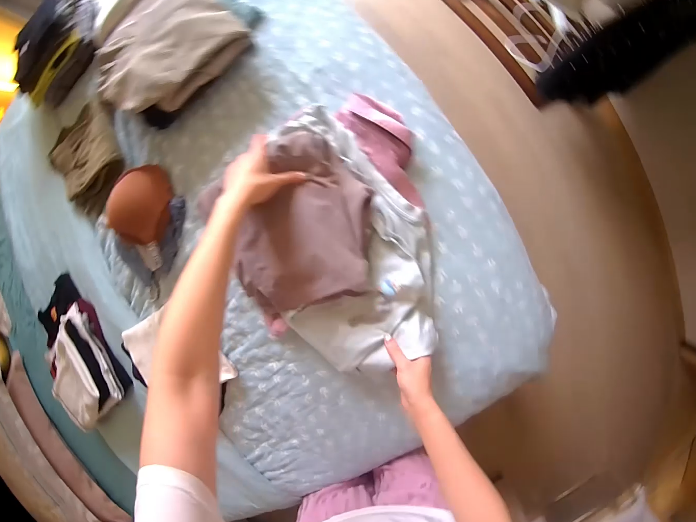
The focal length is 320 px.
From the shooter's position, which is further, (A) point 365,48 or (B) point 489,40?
(B) point 489,40

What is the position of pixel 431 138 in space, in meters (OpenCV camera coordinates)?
(0.133, -0.201, 0.482)

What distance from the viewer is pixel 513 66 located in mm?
967

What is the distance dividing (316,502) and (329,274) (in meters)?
0.479

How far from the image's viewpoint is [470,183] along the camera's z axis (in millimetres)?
486

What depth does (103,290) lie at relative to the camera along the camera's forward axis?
0.559m

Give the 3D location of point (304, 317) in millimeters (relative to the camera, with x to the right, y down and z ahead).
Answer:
(-70, 90, 502)

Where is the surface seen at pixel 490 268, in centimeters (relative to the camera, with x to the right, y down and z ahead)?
(22.9, 0.9, 48.2)

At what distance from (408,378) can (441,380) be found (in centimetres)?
13.7

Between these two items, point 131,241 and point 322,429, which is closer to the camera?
point 131,241

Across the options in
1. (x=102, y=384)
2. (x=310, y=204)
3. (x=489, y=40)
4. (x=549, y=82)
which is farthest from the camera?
(x=489, y=40)

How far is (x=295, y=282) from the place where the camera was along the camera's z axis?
0.470 m

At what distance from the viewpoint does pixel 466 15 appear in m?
0.965

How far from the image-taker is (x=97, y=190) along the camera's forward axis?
528mm

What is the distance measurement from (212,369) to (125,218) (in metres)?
0.373

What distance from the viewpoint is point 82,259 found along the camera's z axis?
0.572 m

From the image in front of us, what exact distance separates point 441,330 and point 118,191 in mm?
622

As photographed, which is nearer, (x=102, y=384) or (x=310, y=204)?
(x=310, y=204)

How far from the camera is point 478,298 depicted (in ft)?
1.595

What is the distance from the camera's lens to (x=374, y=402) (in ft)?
1.741

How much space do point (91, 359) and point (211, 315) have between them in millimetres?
525

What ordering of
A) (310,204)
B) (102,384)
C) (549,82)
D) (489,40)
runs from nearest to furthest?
(310,204), (102,384), (549,82), (489,40)

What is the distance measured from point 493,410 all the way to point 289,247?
103.5cm
